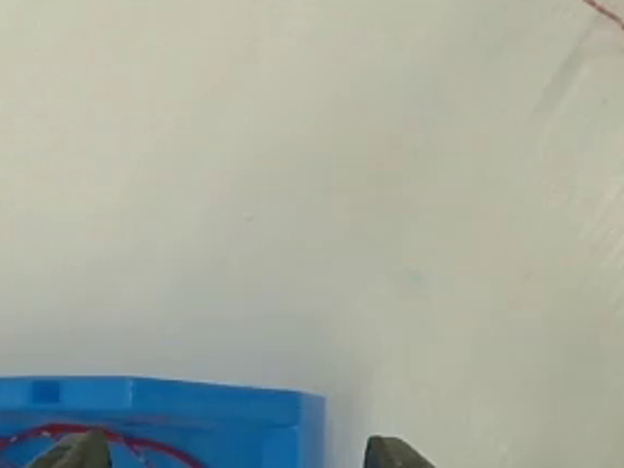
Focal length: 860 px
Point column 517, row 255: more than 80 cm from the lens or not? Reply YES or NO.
NO
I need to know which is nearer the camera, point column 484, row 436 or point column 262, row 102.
Point column 484, row 436
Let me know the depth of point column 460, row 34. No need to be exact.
Around 37 cm
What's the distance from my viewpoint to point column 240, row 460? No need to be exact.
Around 35 cm
